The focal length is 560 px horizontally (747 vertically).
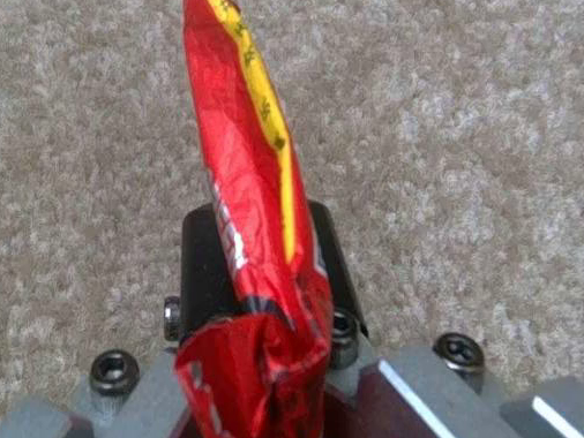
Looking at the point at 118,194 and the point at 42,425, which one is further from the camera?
the point at 118,194

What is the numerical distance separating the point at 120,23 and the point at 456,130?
8.9 centimetres

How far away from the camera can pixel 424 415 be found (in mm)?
80

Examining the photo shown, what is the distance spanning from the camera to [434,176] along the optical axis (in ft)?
0.46

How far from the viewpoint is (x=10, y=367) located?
0.11 metres

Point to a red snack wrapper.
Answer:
[248, 227]

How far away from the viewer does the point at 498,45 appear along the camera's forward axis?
0.16m

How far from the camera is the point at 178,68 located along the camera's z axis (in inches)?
5.65

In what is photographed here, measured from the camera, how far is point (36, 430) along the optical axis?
0.243 ft

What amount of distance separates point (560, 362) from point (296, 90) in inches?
2.89

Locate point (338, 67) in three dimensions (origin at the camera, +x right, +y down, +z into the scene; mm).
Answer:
(11, -29, 148)

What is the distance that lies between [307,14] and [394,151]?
3.8 cm

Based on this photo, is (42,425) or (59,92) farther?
(59,92)

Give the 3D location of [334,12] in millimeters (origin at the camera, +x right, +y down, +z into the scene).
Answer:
(11, -42, 155)

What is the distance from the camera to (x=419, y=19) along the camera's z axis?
0.16m

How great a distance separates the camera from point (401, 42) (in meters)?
0.15

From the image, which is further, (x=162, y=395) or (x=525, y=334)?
(x=525, y=334)
